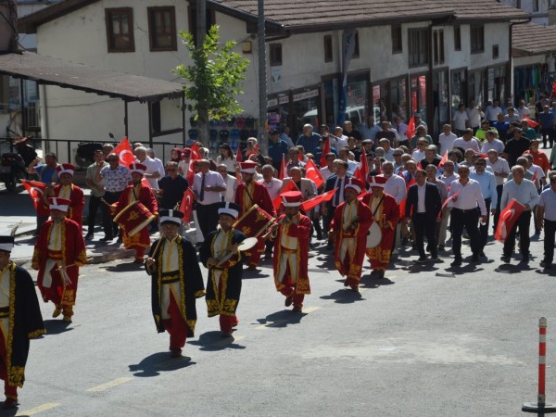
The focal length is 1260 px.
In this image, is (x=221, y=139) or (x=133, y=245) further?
(x=221, y=139)

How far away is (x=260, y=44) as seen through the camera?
84.9 feet

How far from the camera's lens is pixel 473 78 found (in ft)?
155

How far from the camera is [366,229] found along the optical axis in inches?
697

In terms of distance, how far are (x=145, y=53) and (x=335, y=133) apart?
702 cm

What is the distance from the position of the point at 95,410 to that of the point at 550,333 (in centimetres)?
591

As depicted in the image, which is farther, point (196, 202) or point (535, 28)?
point (535, 28)

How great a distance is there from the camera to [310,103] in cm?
3405

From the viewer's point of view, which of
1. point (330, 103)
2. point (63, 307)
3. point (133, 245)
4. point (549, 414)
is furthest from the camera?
point (330, 103)

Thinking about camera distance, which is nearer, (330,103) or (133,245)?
(133,245)

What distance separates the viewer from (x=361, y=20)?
34772 millimetres

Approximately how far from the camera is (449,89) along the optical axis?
44323mm

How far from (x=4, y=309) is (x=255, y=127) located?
759 inches

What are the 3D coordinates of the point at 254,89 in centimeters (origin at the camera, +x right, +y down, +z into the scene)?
(-59, -297, 3147)

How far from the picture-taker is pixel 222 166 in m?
21.2

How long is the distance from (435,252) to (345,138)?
726 centimetres

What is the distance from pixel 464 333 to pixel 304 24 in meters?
17.9

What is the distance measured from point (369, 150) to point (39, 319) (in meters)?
14.3

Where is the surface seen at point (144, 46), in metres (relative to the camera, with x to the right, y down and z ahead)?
(-3.43, -4.14, 32.39)

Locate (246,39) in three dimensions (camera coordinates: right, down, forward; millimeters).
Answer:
(-791, -4188, 31288)

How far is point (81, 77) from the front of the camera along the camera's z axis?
91.6 feet

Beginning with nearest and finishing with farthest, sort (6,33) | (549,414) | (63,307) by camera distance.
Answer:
(549,414)
(63,307)
(6,33)

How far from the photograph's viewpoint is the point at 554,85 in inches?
1835
